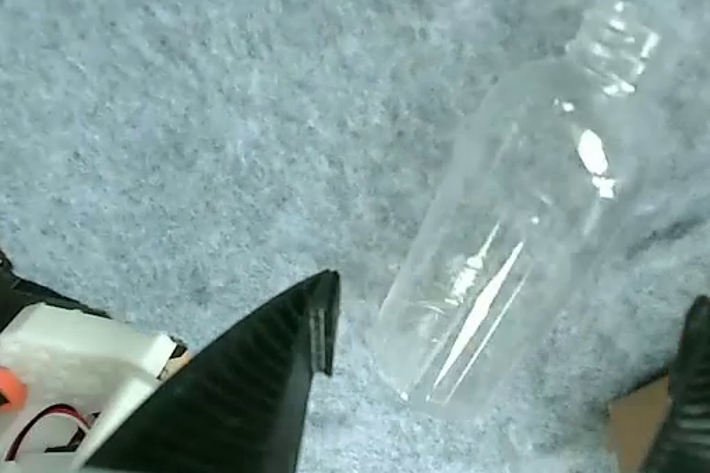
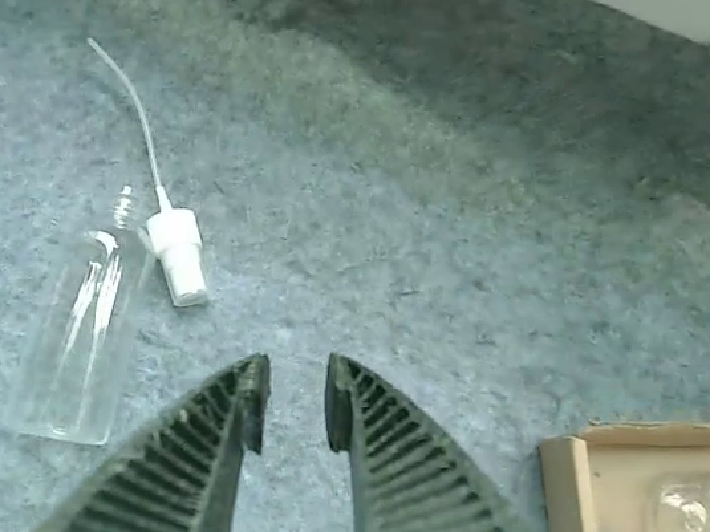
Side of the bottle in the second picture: left.
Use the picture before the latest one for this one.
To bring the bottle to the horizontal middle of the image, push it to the left.
